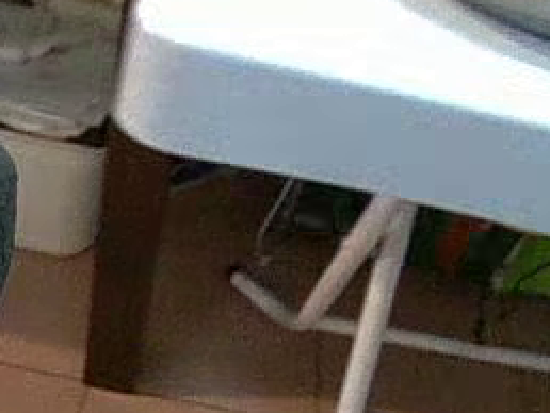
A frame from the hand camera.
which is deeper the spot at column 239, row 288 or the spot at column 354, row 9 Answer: I'd go with the spot at column 239, row 288.
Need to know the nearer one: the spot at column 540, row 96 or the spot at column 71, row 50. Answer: Pretty sure it's the spot at column 540, row 96.
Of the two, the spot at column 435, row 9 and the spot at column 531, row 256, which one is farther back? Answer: Farther: the spot at column 531, row 256
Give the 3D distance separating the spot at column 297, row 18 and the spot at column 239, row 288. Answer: About 878mm apart.
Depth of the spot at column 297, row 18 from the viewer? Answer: Around 289mm.
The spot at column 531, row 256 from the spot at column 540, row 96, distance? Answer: Just about 989mm.
